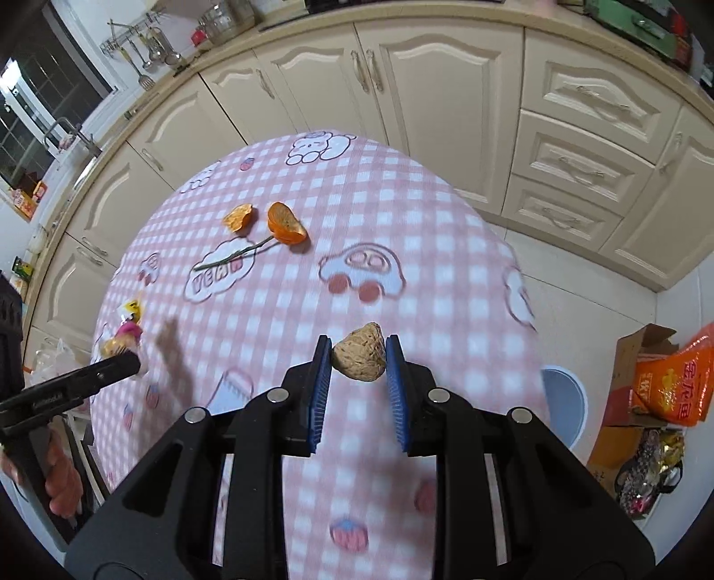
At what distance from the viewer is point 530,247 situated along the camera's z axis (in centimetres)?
87.1

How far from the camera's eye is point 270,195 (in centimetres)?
27.2

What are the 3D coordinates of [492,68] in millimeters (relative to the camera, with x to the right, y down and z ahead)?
(297, -459, 430)

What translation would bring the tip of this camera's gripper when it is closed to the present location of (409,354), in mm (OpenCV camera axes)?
(31, 14, 38)

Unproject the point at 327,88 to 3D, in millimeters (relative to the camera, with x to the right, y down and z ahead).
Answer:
(-98, -582, 717)

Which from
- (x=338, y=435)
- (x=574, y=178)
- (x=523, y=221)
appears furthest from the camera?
(x=523, y=221)

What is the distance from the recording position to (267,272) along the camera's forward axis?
22.8cm

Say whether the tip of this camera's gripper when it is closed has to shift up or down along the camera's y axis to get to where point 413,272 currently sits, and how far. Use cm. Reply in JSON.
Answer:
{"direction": "up", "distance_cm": 3.8}

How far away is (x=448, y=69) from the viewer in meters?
0.493

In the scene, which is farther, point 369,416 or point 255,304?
point 255,304

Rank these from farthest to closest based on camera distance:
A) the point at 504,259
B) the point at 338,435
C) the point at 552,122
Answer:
the point at 552,122 > the point at 504,259 > the point at 338,435

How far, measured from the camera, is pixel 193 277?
0.837 feet

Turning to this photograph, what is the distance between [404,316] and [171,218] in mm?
349

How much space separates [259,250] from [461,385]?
0.200 metres

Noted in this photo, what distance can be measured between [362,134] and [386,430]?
0.911 meters

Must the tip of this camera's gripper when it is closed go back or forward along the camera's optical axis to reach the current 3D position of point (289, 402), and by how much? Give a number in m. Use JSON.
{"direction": "back", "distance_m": 0.054}

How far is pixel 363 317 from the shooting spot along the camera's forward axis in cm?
18.7

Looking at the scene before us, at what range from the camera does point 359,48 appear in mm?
535

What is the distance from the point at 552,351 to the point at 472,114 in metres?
0.754

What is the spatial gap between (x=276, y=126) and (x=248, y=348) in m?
1.085

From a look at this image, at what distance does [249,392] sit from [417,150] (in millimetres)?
835

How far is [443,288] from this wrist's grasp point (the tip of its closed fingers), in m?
0.080

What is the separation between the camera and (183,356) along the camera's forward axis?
0.215m

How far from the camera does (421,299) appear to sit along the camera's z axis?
0.181m

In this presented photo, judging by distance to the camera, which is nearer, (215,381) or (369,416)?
(369,416)

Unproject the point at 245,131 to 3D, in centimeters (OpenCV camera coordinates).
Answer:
(-54.4, -69.1, 111.9)

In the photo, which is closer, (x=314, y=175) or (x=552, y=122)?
(x=314, y=175)
